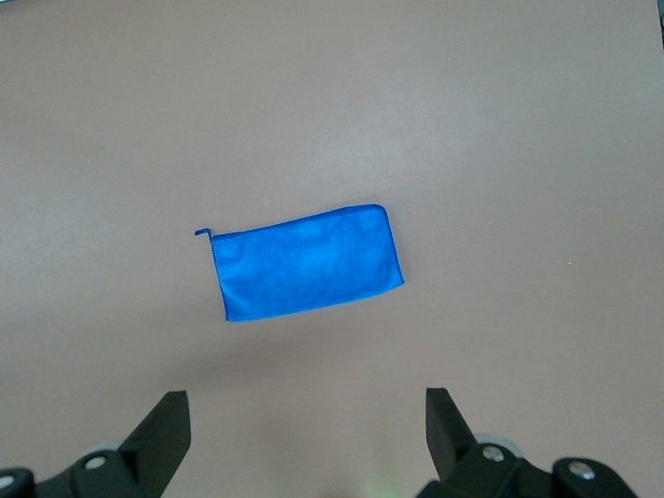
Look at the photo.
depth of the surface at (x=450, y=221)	0.65 metres
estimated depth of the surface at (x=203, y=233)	0.66 metres
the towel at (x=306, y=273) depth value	0.66 metres
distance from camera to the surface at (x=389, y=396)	0.68 metres
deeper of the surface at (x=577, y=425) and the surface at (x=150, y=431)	The surface at (x=577, y=425)
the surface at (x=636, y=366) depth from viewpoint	0.67 metres
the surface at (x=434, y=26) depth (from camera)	0.62 metres
